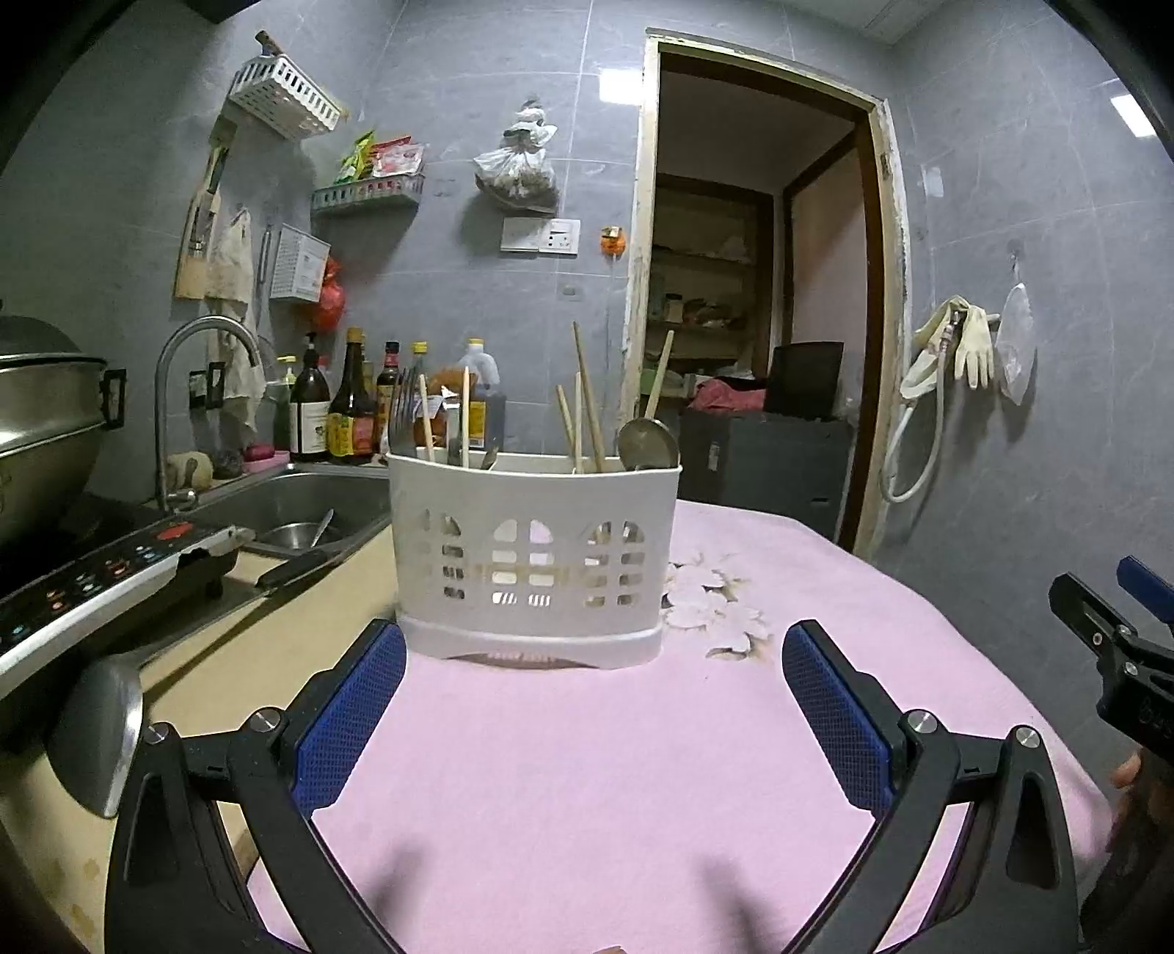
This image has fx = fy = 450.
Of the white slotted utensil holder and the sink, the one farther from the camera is the sink.
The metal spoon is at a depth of 27.6 centimetres.
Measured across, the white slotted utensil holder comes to 17.2 centimetres.
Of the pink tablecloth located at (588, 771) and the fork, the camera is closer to the pink tablecloth.
